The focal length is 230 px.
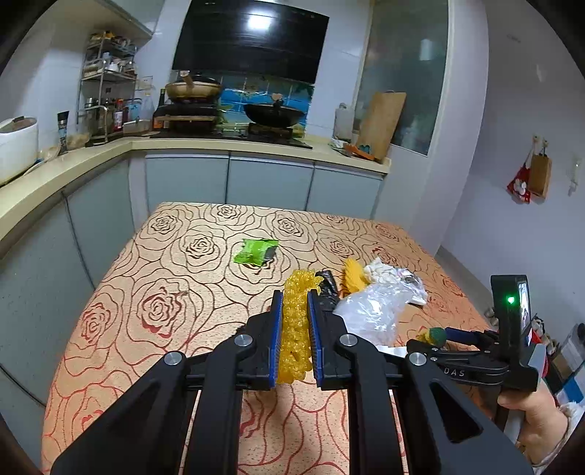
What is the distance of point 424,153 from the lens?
2.539 ft

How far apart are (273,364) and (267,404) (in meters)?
0.149

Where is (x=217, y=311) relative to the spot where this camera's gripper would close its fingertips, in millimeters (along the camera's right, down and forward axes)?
(-90, 48, 124)

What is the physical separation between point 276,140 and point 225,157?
295 mm

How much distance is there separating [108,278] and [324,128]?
1476 mm

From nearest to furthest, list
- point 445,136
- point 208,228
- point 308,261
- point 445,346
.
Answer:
point 445,346 → point 308,261 → point 208,228 → point 445,136

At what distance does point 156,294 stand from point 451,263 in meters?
2.468

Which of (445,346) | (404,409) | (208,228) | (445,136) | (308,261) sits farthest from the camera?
(445,136)

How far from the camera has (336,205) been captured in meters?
1.063

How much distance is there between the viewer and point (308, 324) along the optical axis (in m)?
0.105

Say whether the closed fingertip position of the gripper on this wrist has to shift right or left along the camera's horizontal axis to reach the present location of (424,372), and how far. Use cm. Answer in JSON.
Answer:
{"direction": "right", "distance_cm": 4.3}

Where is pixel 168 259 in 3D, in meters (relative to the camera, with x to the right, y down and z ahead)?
(-0.194, 0.026, 0.314)

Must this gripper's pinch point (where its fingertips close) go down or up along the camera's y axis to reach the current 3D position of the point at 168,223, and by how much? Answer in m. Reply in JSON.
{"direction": "up", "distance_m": 0.073}

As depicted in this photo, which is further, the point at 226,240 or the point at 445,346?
the point at 226,240

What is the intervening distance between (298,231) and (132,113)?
1206 mm

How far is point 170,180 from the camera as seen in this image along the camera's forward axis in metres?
0.807

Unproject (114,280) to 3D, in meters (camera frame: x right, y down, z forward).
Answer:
(-0.255, 0.054, 0.247)

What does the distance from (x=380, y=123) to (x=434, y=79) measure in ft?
1.324

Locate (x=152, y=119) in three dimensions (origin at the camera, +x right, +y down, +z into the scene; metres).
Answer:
(-0.819, -0.720, 0.983)

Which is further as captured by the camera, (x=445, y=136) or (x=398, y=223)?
(x=398, y=223)

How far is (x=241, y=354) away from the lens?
6.9cm

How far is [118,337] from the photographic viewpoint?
0.179m

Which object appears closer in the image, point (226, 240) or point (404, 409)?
point (404, 409)

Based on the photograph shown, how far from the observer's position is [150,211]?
2.786ft

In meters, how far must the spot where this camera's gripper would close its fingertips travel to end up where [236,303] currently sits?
0.163

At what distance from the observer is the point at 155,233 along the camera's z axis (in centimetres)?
36.6

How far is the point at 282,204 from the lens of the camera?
99.2 cm
